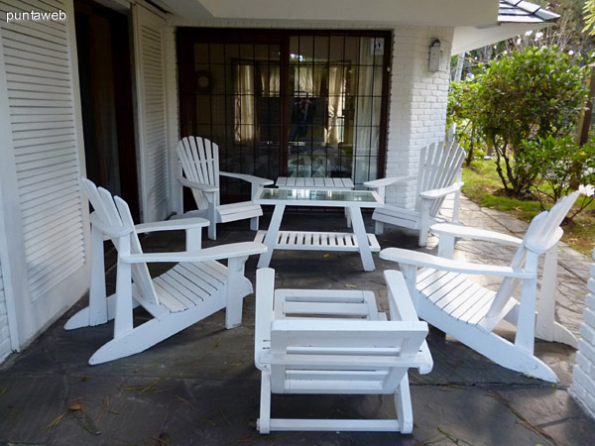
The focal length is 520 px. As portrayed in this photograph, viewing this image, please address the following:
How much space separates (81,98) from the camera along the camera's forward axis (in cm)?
428

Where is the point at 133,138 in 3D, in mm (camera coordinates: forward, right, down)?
(4820, -1532, -791)

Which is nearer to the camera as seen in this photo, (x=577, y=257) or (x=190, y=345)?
(x=190, y=345)

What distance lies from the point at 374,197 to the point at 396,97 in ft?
6.35

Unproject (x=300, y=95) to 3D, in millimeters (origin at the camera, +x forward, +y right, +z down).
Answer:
(5812, 39, -1434)

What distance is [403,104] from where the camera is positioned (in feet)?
18.7

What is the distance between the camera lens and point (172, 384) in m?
2.42

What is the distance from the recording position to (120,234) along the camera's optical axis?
2.49 meters

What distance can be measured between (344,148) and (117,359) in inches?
158

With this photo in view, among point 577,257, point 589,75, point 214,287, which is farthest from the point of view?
point 589,75

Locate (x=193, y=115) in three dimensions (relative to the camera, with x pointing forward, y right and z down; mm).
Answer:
(5836, -1171, -1216)

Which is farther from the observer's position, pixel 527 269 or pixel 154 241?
pixel 154 241

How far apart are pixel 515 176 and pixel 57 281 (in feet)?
19.9

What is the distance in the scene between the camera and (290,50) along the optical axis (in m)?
5.66

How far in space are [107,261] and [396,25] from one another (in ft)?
12.2

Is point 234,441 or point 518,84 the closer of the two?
point 234,441

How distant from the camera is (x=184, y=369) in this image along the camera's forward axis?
2.55 m

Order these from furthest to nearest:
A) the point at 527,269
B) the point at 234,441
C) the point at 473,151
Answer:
the point at 473,151, the point at 527,269, the point at 234,441

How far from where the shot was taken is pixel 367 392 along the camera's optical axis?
6.66ft

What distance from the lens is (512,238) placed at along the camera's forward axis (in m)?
2.99

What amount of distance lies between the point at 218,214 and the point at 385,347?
10.1ft

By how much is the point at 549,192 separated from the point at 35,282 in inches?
254

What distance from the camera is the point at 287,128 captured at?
5863 mm
